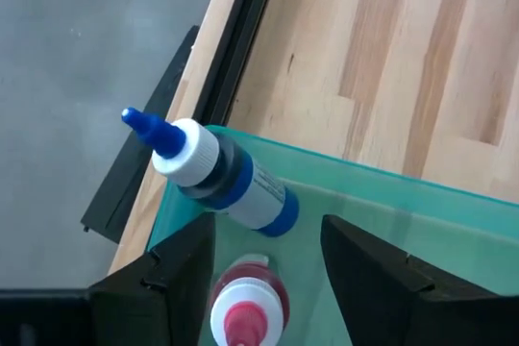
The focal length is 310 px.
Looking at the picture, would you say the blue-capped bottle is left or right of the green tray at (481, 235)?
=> Left
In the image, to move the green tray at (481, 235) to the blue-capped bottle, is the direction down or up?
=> Up
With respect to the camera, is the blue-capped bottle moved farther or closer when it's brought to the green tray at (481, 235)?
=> Farther
